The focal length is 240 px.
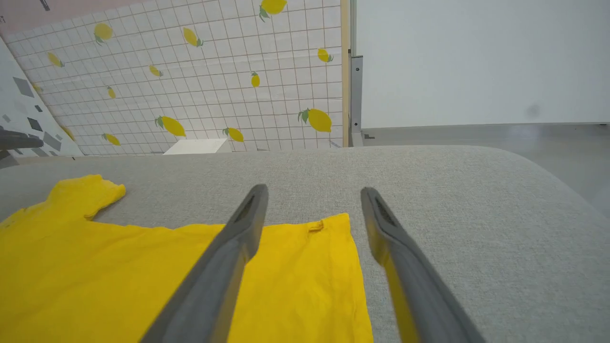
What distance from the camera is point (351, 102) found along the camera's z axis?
86.7 centimetres

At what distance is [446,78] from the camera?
0.855m

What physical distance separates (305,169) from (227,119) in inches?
26.23

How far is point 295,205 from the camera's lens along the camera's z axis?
0.262m

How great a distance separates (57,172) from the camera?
0.399 m

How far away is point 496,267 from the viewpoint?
186 mm

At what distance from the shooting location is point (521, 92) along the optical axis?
84.6 cm

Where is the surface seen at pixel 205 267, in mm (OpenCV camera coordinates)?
(-29, 28, 67)

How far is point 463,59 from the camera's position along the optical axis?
81.2 centimetres

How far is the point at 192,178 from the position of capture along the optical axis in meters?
0.326

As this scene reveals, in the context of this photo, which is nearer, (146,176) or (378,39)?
(146,176)

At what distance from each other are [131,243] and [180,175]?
0.131 m

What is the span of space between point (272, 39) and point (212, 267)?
76.9 centimetres

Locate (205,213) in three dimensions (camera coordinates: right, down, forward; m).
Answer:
(-0.112, 0.048, 0.263)

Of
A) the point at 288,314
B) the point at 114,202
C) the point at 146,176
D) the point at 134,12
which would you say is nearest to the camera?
the point at 288,314

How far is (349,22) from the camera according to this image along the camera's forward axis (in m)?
0.669

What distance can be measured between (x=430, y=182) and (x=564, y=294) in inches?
5.73

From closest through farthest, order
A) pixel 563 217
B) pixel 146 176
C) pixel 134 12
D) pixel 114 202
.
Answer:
pixel 563 217 → pixel 114 202 → pixel 146 176 → pixel 134 12

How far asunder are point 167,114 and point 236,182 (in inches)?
31.00

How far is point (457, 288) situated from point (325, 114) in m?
0.709

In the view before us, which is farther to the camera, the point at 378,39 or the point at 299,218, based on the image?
the point at 378,39

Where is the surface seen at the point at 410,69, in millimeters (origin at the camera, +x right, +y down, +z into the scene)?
(381, -368, 853)

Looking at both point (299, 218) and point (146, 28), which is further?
point (146, 28)
